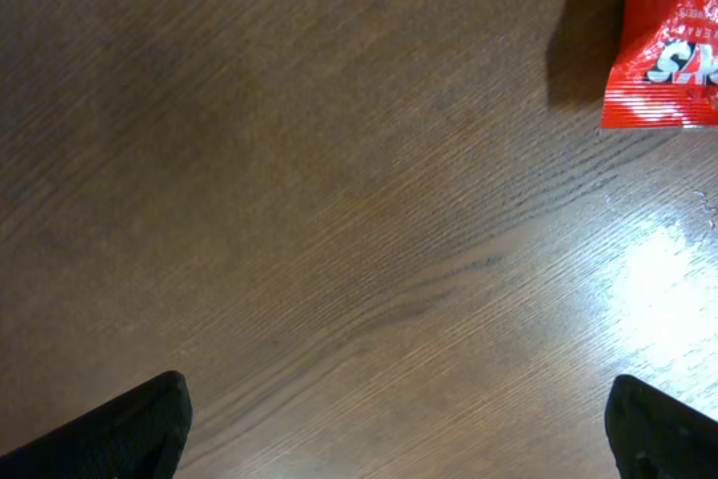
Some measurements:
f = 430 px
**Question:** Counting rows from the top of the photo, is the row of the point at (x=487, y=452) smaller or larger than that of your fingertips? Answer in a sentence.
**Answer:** The row number is larger for the point at (x=487, y=452).

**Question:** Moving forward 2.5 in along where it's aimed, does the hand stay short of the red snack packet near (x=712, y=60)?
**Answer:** yes

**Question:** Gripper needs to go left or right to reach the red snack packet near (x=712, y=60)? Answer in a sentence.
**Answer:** With the gripper as reference, the red snack packet near (x=712, y=60) sits to the right.

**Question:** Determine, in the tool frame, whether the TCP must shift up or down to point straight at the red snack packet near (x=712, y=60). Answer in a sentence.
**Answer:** To aim directly at the red snack packet near (x=712, y=60), the end effector must shift, in its own frame, up.

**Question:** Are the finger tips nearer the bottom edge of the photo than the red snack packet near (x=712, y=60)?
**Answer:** Yes.

